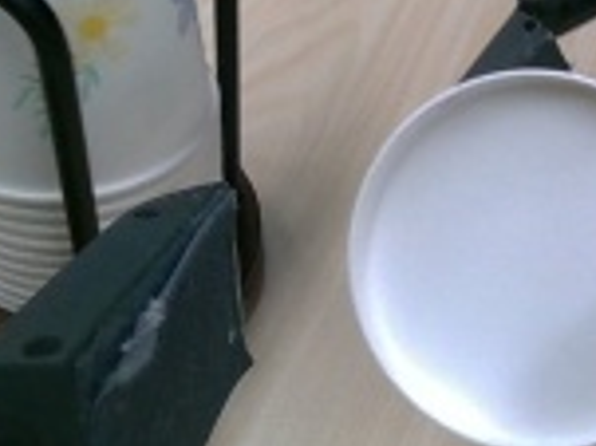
closer: pixel x=447, y=440 or pixel x=546, y=84 = Pixel x=546, y=84.
pixel x=522, y=53 depth value = 174 mm.
further back: pixel x=451, y=428 or pixel x=136, y=345 = Pixel x=451, y=428.
pixel x=13, y=171 vs pixel x=475, y=440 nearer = Pixel x=475, y=440.
line length pixel x=451, y=428 to pixel x=136, y=345 = 58 mm.
measured distance pixel x=475, y=440 to pixel x=13, y=171 = 130 mm.
